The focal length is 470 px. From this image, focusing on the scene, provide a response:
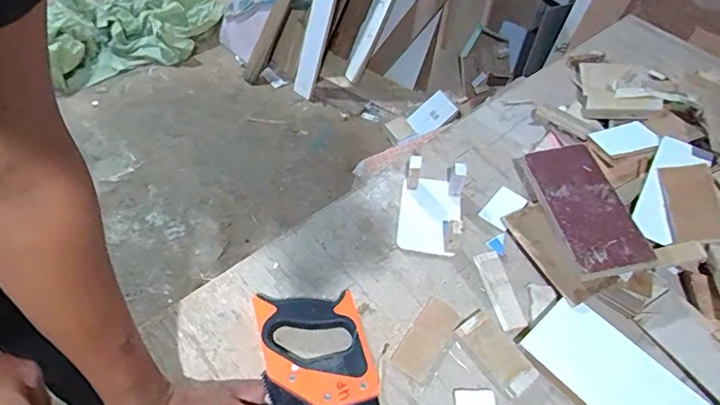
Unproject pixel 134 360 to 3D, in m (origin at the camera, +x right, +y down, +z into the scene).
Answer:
(-0.196, 0.138, 0.412)

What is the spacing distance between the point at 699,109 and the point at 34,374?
32.95 inches

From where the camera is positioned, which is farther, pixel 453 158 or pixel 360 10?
pixel 360 10

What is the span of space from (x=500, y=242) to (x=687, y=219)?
0.792 feet

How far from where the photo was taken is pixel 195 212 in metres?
1.479

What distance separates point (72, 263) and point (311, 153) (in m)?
1.382

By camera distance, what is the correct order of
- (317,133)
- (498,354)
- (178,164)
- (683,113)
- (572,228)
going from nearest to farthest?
(498,354), (572,228), (683,113), (178,164), (317,133)

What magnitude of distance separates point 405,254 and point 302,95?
1.372 metres

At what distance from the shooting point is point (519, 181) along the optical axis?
0.686 m

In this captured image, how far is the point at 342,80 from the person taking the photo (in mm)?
1864

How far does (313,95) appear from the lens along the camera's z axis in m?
1.857

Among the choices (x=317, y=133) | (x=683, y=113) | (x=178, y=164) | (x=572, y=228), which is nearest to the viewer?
(x=572, y=228)

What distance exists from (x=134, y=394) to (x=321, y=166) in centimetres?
127.0

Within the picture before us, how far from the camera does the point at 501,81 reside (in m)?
1.705

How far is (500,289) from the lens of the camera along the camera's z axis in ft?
1.920

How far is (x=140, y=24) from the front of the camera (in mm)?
1927

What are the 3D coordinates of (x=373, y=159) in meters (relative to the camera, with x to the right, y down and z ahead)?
(0.023, -0.074, 0.813)

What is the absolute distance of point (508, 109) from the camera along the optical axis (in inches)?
30.88

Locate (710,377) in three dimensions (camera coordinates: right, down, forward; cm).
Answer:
(38.1, 19.0, 51.5)

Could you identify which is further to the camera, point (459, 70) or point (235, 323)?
point (459, 70)

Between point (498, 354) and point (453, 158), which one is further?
point (453, 158)

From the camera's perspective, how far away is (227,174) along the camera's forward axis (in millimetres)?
1563

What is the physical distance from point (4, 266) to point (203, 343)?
265 mm
